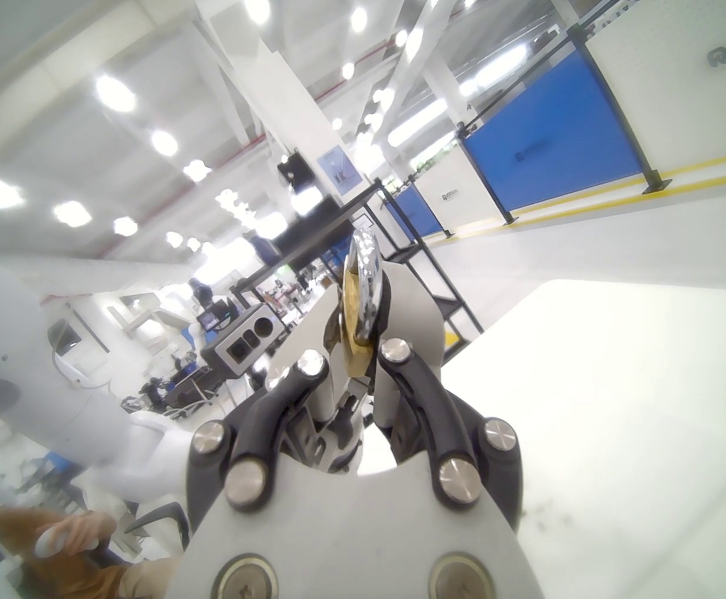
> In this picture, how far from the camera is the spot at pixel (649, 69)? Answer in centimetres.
134.2 cm
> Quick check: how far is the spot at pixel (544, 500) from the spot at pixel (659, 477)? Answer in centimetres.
11.1 cm
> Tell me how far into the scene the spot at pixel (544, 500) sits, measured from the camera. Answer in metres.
0.297 m
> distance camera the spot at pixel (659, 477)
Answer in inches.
9.6 in
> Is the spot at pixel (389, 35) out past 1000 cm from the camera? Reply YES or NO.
NO
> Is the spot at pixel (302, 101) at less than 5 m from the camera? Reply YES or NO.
YES
